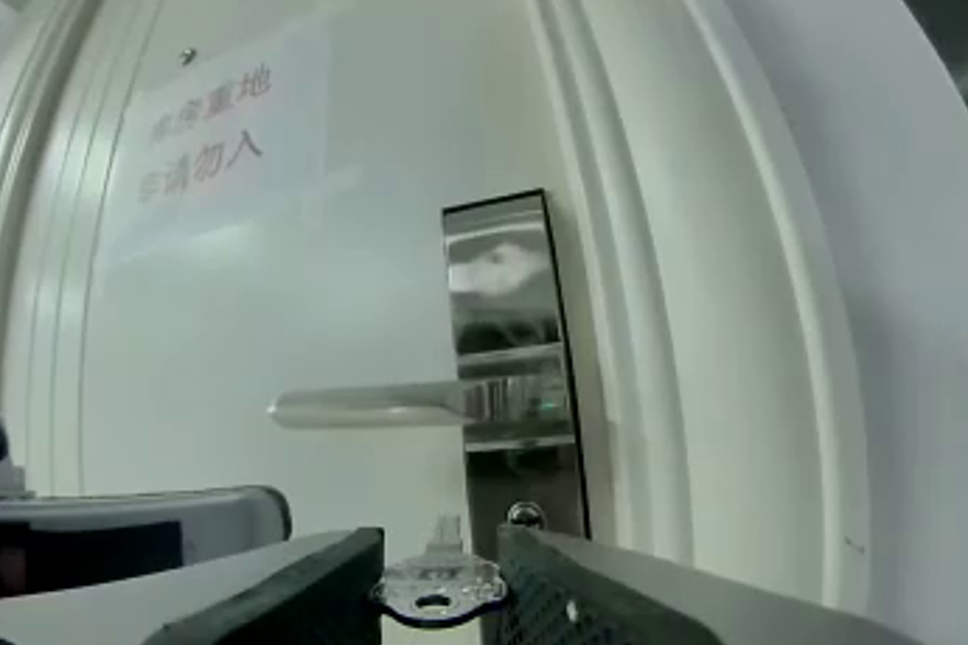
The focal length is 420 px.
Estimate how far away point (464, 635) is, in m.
0.224
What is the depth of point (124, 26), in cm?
53.4
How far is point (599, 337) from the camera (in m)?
0.229
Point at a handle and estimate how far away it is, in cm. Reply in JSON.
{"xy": [453, 399], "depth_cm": 18.5}
